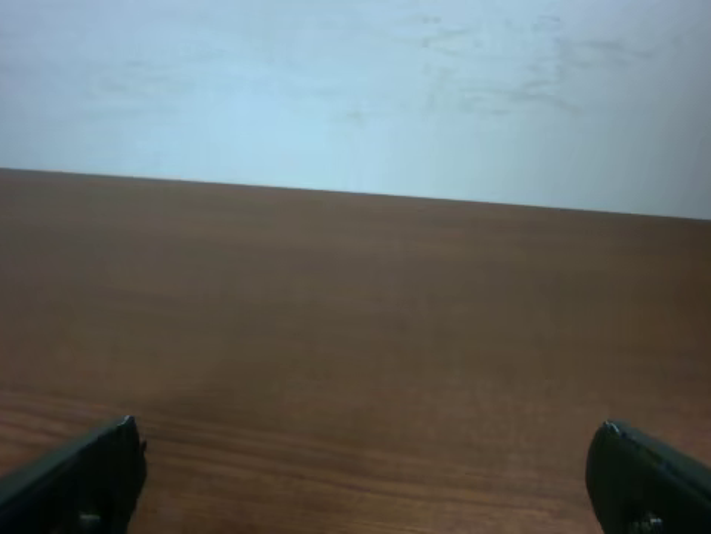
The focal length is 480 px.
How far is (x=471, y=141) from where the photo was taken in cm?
58.6

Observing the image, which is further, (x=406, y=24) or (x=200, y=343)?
(x=406, y=24)

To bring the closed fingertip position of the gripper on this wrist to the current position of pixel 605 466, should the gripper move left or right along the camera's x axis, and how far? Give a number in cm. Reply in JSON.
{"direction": "right", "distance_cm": 4.5}

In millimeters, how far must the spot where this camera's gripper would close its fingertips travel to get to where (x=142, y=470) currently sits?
46

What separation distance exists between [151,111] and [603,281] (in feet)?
1.860

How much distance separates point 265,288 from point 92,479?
372mm

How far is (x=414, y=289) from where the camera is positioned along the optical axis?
1.478 ft

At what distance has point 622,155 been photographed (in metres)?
0.570

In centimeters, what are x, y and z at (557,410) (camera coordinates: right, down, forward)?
(14.0, 9.9, 32.7)

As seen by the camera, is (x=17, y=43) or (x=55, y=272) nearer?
(x=55, y=272)

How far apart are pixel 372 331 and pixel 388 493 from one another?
0.145 metres

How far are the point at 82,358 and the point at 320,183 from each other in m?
0.363

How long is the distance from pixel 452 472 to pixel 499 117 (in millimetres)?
427

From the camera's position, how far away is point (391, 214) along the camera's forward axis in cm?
58.6

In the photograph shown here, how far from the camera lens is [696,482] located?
66mm

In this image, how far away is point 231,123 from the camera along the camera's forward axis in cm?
61.0

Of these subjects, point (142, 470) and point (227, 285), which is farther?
point (227, 285)

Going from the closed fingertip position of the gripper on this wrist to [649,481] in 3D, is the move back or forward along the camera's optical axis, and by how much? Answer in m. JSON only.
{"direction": "back", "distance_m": 0.020}

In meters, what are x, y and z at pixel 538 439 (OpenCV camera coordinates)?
(0.118, 0.111, 0.306)

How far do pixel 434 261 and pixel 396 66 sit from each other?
0.776 ft

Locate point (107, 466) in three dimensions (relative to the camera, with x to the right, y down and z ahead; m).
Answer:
(-0.042, 0.034, 0.083)

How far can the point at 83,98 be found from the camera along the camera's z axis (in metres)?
0.617

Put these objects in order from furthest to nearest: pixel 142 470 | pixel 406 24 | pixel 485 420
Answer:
pixel 406 24, pixel 485 420, pixel 142 470

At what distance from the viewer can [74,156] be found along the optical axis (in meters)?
0.660

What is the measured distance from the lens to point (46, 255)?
488mm

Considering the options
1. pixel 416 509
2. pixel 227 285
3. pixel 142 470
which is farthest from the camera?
pixel 227 285

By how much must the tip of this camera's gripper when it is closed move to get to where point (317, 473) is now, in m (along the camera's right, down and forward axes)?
(-0.024, 0.087, 0.189)
